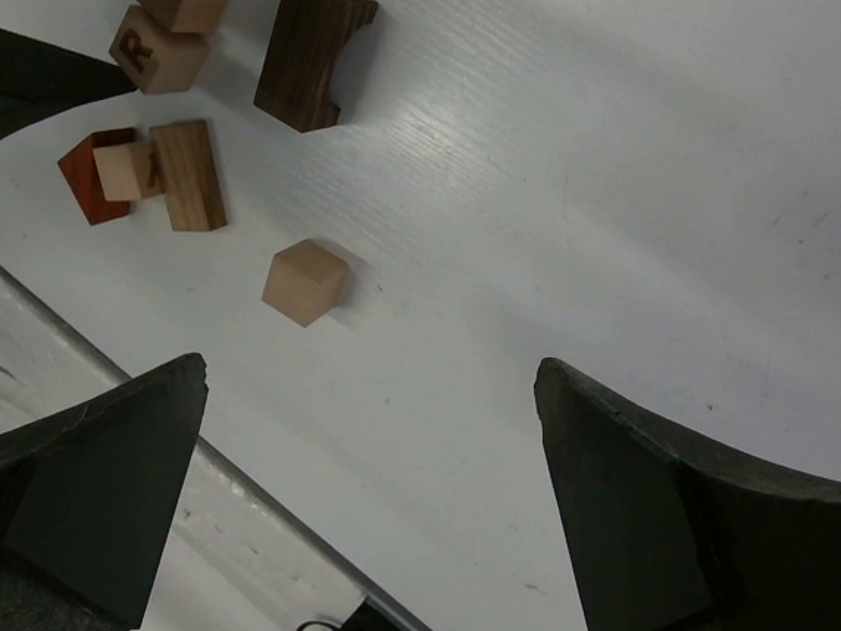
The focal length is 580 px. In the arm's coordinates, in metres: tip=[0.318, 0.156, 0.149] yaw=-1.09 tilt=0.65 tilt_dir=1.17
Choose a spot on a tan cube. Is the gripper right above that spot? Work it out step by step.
Tan cube: at (308, 277)
Where the gripper would land: (511, 235)
Gap right in the image ≈ -0.093 m
Gap up in the image ≈ -0.026 m
Image right, in the arm's axes = (cos(yaw), sin(yaw)) = (cos(-1.09), sin(-1.09)) = (0.462, -0.887)
Image up, in the arm's axes = (-sin(yaw), cos(yaw)) = (0.887, 0.462)
Move = gap right × image right + gap up × image up = -0.093 × (0.462, -0.887) + (-0.026) × (0.887, 0.462) = (-0.066, 0.070) m
Goal = tip + move = (0.318, 0.156) + (-0.066, 0.070) = (0.252, 0.226) m
Distance to move = √((-0.066)² + 0.070²) = 0.096 m
Lined up (within 0.02 m)? 0.096 ≥ 0.02, so no
